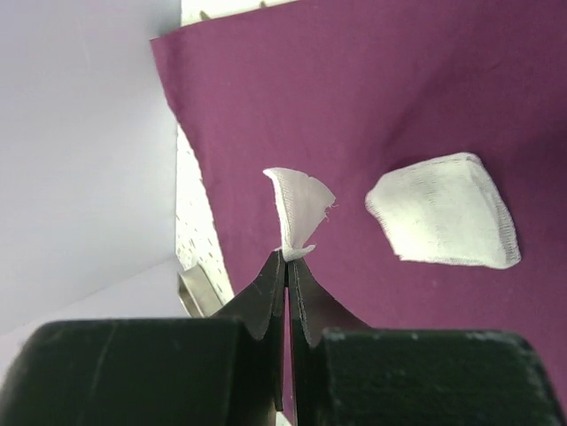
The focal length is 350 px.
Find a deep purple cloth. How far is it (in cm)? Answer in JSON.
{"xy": [343, 92], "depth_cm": 17.9}
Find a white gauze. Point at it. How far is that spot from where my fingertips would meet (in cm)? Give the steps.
Where the fingertips would meet: pixel (287, 260), depth: about 14.9 cm
White gauze: pixel (439, 210), depth: about 15.8 cm
Ahead = object depth - fingertip depth = 15.8 - 14.9 = 0.9 cm
Right of the fingertips: about 6.9 cm
Down from the fingertips: about -2.1 cm
Distance = sqrt(ahead^2 + right^2 + down^2) = sqrt(0.9^2 + 6.9^2 + (-2.1)^2) = 7.3 cm
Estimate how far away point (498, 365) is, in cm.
3.1
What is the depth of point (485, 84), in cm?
12.1
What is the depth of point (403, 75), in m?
0.15
